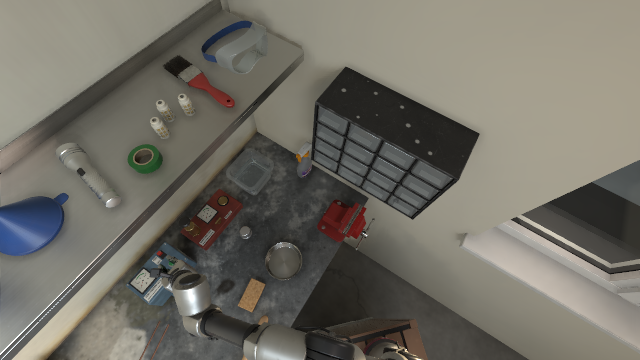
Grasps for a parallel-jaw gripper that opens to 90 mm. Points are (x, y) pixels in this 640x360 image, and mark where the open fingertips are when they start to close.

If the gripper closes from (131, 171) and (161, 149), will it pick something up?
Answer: Yes

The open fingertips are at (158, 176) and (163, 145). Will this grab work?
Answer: No

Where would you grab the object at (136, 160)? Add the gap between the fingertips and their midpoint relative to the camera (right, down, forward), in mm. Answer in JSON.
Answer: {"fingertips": [[129, 173], [163, 148]], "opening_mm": 83, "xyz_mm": [-373, -42, 608]}

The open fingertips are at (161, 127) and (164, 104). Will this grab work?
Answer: No

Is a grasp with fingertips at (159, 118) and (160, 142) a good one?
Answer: Yes

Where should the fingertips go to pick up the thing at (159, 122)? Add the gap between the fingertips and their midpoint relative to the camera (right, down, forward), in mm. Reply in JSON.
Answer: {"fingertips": [[159, 142], [161, 117]], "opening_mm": 67, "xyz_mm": [-351, -111, 621]}

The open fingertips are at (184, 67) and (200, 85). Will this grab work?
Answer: No

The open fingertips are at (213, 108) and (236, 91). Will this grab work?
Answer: No

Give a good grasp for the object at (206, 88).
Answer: [[189, 90], [210, 75]]

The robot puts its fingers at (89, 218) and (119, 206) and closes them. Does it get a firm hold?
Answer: No

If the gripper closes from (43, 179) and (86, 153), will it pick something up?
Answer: No

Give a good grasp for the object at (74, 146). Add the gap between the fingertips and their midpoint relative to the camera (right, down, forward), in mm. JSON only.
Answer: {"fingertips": [[81, 186], [106, 170]], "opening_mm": 52, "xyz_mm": [-463, -3, 577]}

